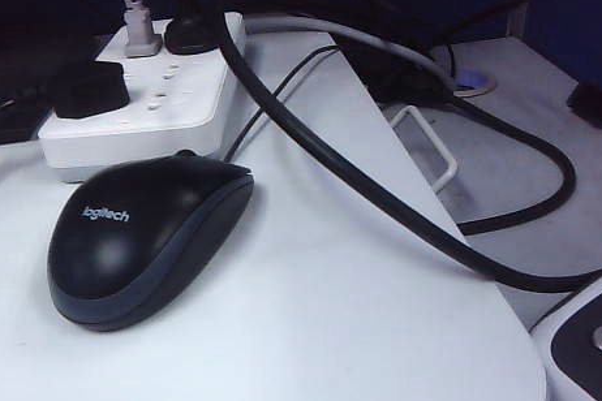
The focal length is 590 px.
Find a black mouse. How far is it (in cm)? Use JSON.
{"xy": [147, 242], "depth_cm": 21.1}
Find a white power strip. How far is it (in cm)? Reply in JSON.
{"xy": [140, 107], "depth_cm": 30.4}
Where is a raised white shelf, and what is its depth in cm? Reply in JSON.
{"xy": [323, 380], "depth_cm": 19.0}
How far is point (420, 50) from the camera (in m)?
0.48
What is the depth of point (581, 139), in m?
0.39
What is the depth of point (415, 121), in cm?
38.4
